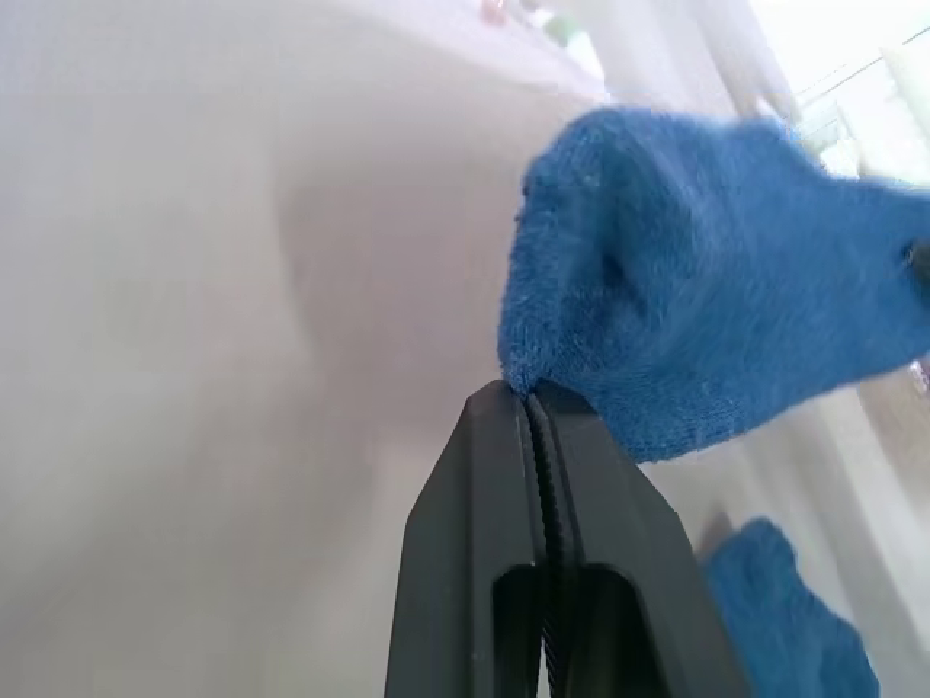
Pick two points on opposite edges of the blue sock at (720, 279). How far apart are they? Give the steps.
Actual span ≈ 7.3 cm
Opposite edges: (704, 446), (735, 126)
Apparent span = √((735 − 704)² + (446 − 126)²) = 321 px
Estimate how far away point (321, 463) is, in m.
0.115
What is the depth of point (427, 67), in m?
0.196
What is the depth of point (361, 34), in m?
0.179
